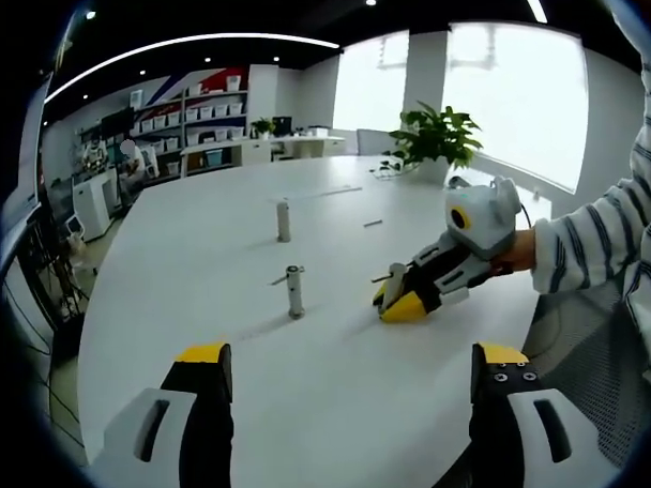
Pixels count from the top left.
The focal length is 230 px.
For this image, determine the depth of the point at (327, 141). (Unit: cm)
306.5 centimetres
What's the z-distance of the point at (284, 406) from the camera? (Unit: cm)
15.3 centimetres
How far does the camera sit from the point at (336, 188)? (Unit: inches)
26.8 inches
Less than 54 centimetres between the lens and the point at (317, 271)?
yes
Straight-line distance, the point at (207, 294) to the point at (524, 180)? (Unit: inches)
101.5 inches
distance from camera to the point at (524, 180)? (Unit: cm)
154.6 centimetres
